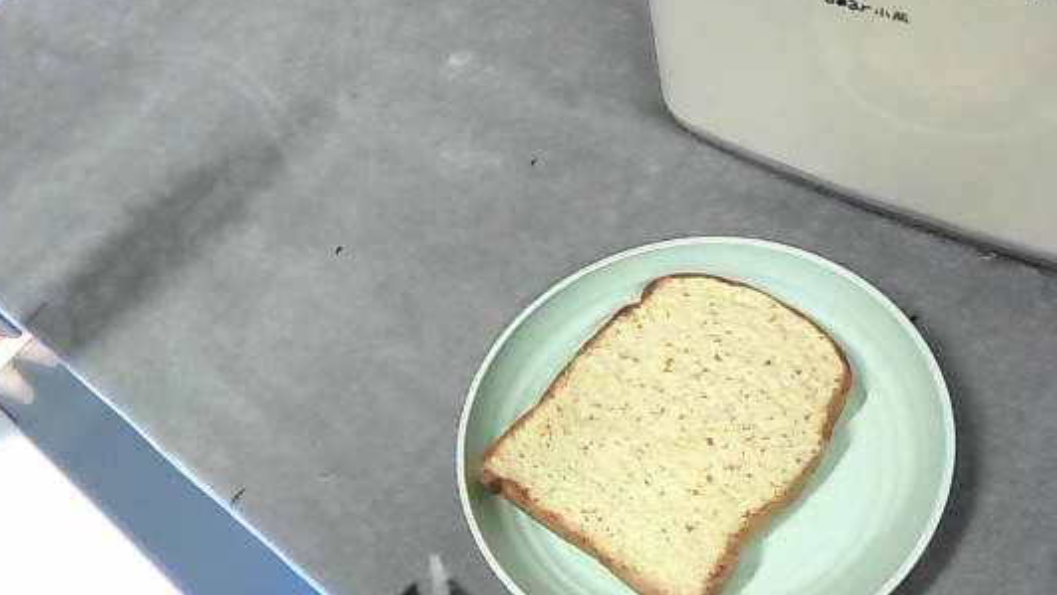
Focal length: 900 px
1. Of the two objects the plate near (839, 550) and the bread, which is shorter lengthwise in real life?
the bread
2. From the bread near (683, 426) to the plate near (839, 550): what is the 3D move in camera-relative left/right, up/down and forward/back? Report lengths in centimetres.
right: 5.4 centimetres / down: 4.9 centimetres / back: 2.4 centimetres
